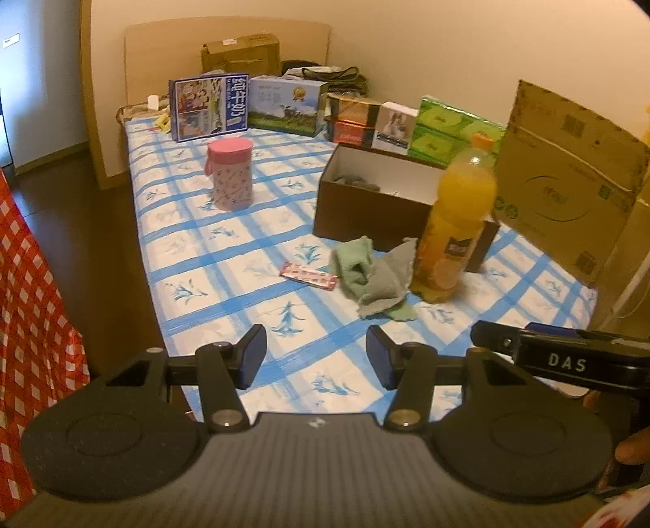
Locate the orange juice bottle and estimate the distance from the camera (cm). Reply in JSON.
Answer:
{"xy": [454, 227], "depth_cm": 40.2}

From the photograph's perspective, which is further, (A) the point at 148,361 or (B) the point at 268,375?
(B) the point at 268,375

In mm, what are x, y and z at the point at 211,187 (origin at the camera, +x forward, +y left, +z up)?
(686, 252, 166)

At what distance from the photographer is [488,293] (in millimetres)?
509

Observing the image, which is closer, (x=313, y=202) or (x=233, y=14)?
(x=313, y=202)

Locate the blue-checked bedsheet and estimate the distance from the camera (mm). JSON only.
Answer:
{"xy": [227, 252], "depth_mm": 516}

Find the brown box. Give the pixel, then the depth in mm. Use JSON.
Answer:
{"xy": [366, 208], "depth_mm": 519}

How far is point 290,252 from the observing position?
1.765 ft

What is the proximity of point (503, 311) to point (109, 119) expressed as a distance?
198.7 cm

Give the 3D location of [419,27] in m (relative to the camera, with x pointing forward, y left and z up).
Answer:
(1.186, -0.542, 1.206)

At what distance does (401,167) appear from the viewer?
698 mm

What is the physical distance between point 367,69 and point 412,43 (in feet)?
1.26

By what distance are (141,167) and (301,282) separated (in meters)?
0.64

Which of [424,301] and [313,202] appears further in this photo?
[313,202]

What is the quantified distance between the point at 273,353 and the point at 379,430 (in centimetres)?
33.8

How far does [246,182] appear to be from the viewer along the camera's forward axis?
1.991 ft

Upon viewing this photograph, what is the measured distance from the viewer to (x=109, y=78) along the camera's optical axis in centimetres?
118.2

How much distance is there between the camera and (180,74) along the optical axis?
1366 millimetres

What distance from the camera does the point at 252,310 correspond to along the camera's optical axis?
0.43 meters

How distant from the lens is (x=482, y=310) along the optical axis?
472 mm
